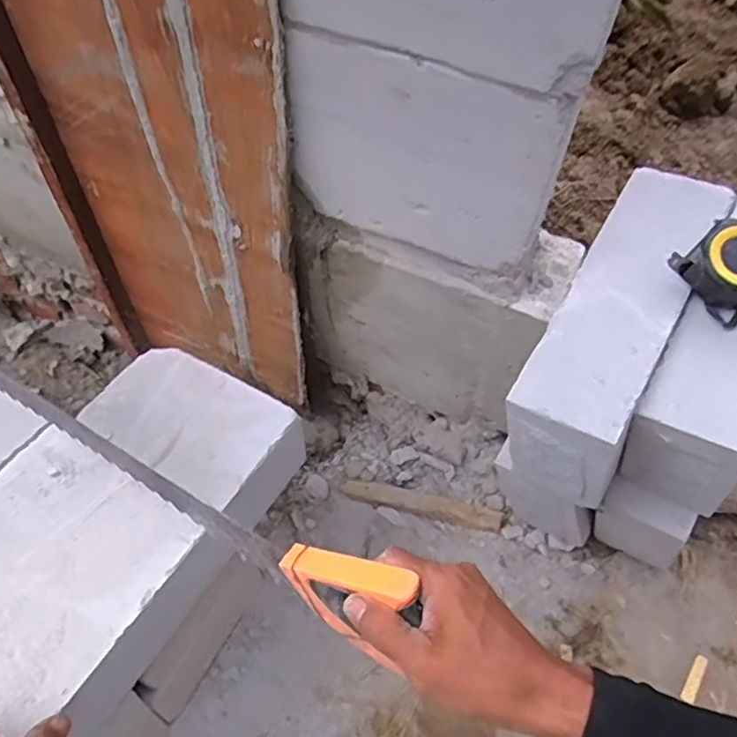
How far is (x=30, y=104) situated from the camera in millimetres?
629

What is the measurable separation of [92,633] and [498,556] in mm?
518

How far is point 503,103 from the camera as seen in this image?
482 millimetres

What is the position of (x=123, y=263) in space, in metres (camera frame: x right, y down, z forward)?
(-0.307, -0.132, 0.825)

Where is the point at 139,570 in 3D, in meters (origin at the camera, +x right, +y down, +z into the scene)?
(-0.199, 0.176, 0.569)

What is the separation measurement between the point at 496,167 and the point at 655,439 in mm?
271

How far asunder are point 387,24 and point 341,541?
2.101ft

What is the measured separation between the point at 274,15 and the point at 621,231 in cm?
34.5

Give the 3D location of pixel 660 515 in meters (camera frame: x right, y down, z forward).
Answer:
(0.305, 0.153, 0.678)

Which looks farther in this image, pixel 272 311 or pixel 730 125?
pixel 730 125

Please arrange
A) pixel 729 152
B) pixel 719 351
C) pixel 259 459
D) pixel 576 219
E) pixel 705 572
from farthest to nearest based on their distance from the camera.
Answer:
1. pixel 729 152
2. pixel 576 219
3. pixel 705 572
4. pixel 259 459
5. pixel 719 351

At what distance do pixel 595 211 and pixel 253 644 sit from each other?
0.81 m

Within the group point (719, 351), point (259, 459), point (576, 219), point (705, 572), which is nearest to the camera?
point (719, 351)

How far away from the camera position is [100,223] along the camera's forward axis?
779 mm

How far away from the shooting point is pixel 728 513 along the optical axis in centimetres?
85.1

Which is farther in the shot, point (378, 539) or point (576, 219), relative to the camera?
point (576, 219)

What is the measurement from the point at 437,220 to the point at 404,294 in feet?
0.34

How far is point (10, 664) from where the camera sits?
521mm

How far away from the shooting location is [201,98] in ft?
1.88

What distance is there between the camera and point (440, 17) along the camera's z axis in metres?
0.45

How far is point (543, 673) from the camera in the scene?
37.1cm

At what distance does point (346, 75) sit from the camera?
51.9 centimetres

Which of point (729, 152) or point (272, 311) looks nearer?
point (272, 311)
